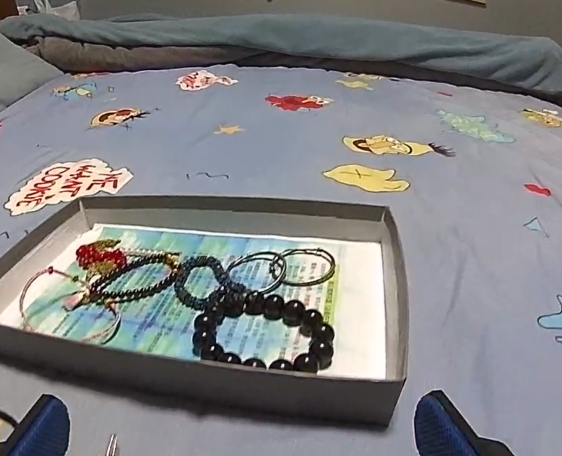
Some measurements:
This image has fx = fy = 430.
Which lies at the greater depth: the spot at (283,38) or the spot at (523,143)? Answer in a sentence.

The spot at (283,38), it's more distant.

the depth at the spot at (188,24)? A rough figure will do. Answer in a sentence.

The depth is 1174mm.

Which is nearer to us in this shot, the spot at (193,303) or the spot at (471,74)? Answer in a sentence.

Pretty sure it's the spot at (193,303).

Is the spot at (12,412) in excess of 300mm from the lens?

no

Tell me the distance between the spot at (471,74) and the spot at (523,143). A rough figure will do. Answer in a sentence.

My estimate is 510mm.

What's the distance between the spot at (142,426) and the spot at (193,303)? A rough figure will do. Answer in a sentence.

I get 104mm.

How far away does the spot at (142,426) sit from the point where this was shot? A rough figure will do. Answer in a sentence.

The spot at (142,426) sits about 198mm away.

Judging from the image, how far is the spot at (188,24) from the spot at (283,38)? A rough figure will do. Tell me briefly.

Looks like 289mm.

